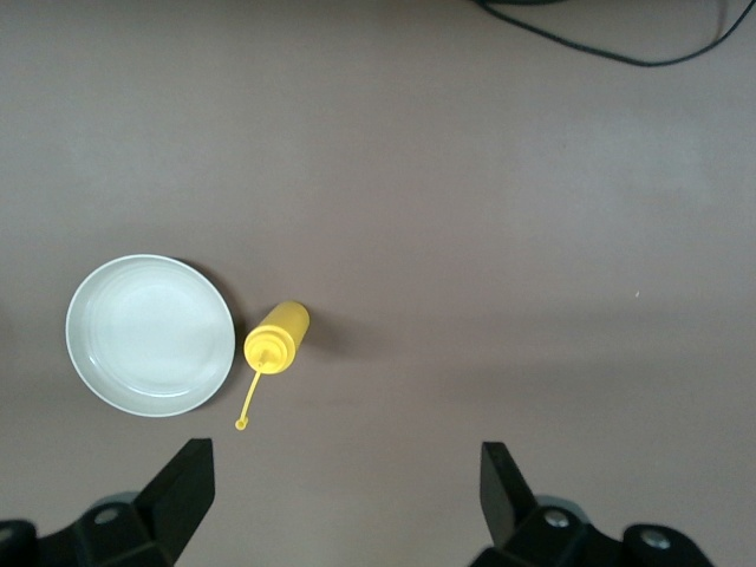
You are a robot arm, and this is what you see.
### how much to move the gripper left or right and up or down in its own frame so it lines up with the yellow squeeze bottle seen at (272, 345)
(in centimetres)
Left: 8.6 centimetres and down: 2.4 centimetres

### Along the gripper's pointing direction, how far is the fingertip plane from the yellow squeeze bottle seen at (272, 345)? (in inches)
Around 10.0 inches

